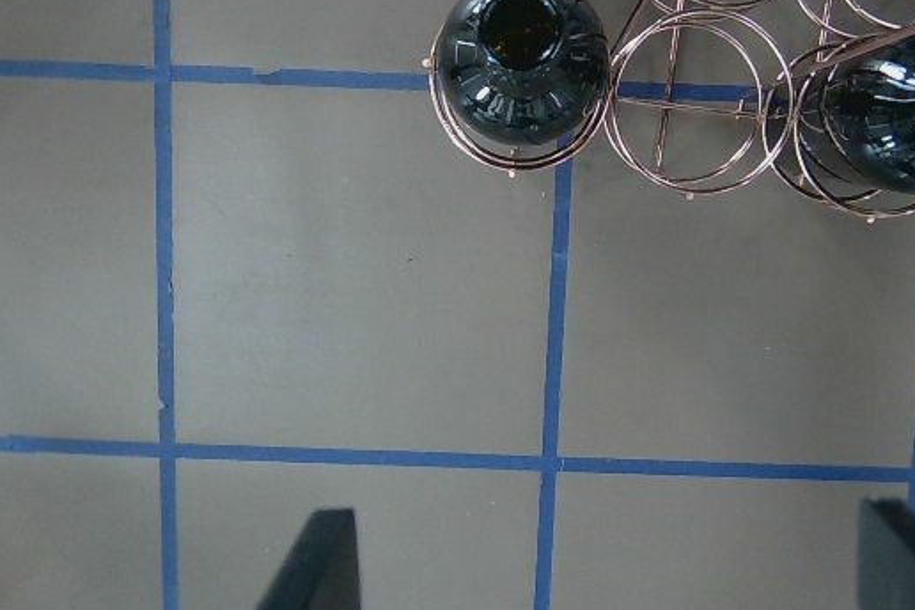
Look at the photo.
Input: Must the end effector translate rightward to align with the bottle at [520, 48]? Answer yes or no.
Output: no
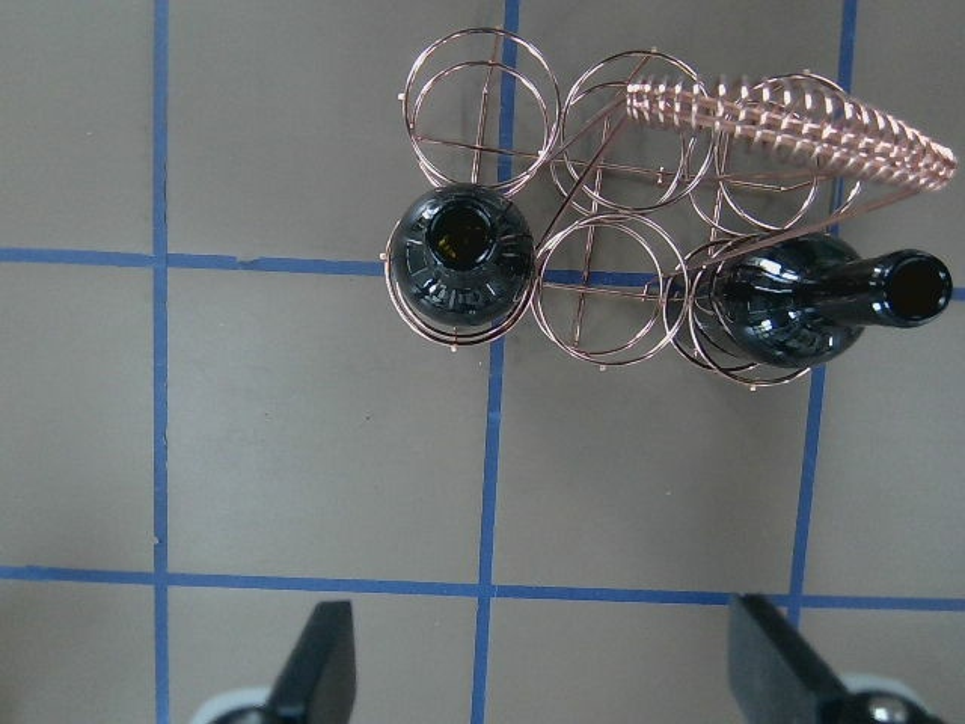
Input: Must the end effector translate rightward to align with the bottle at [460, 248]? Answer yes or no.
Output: no
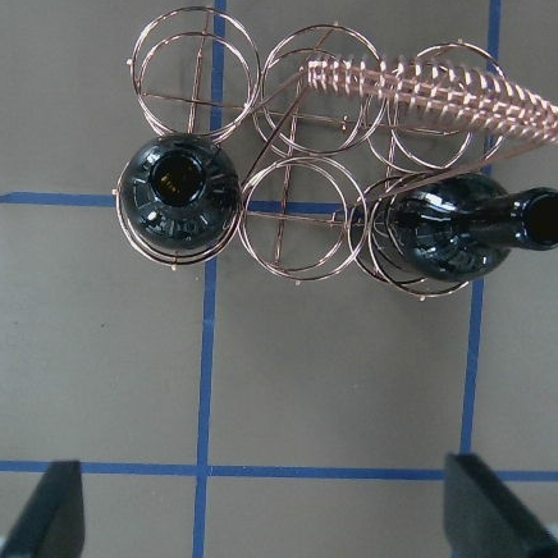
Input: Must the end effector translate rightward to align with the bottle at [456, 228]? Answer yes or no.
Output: yes
